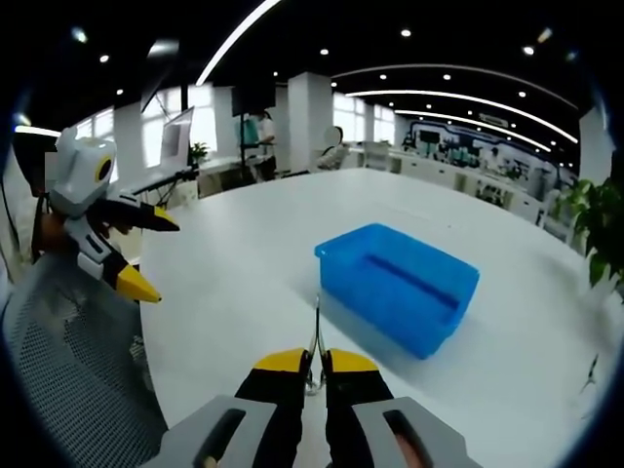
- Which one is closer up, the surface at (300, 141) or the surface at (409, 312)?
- the surface at (409, 312)
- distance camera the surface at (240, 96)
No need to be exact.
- 1425 mm
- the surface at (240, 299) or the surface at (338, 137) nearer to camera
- the surface at (240, 299)
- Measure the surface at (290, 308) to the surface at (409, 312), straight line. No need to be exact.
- 125 mm
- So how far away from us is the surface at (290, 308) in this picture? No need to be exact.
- 219 mm
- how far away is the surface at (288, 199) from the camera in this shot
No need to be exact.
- 563 mm
